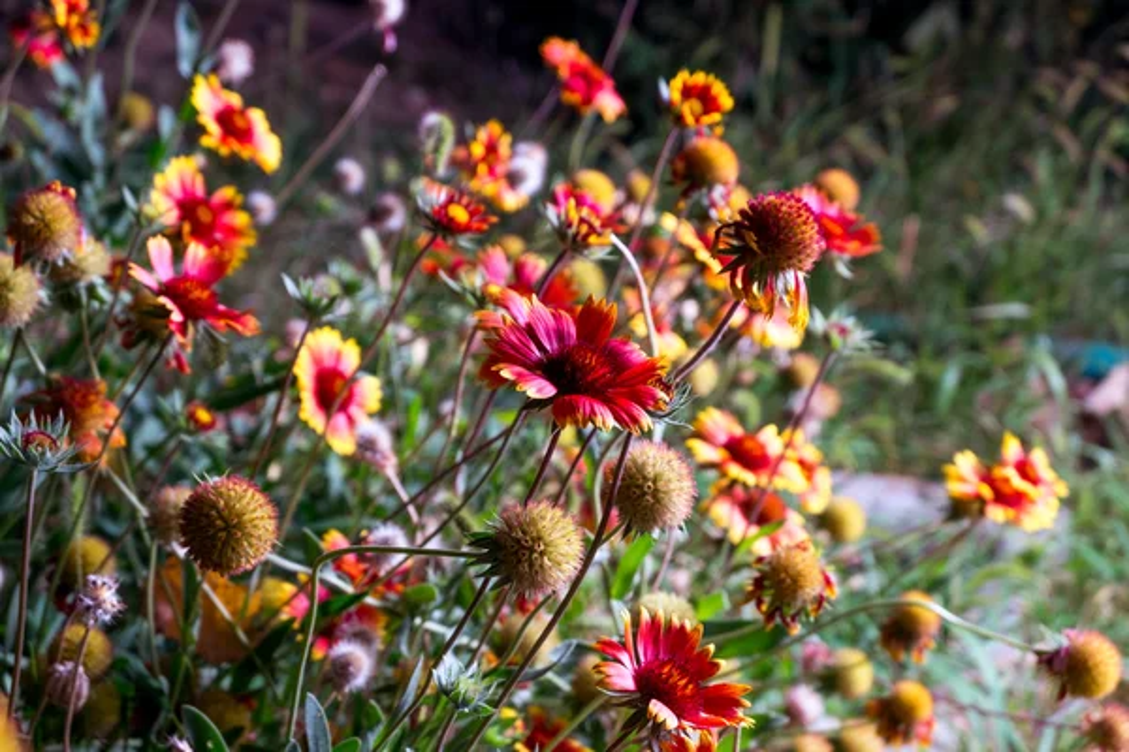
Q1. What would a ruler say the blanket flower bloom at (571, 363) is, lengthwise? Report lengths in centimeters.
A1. Somewhere around 5.1 cm.

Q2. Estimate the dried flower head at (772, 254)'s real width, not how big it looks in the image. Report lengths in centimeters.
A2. Somewhere near 2.7 cm.

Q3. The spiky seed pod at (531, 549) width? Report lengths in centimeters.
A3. Around 2.8 cm, I'd say.

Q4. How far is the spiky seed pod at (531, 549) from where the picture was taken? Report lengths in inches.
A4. 18.4 in or so.

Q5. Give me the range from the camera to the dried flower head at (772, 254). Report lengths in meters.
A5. It's roughly 0.489 m from the lens.

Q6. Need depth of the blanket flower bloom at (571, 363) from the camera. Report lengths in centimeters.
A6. Approximately 47.4 cm.

